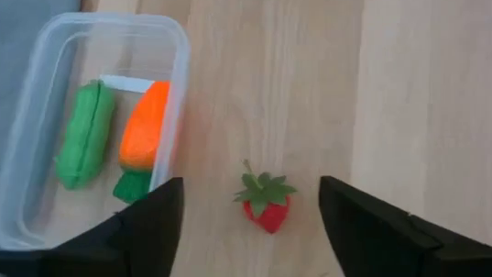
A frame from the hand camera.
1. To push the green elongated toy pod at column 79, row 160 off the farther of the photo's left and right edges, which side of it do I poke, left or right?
left
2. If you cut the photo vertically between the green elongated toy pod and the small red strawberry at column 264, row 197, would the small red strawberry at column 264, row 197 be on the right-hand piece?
yes
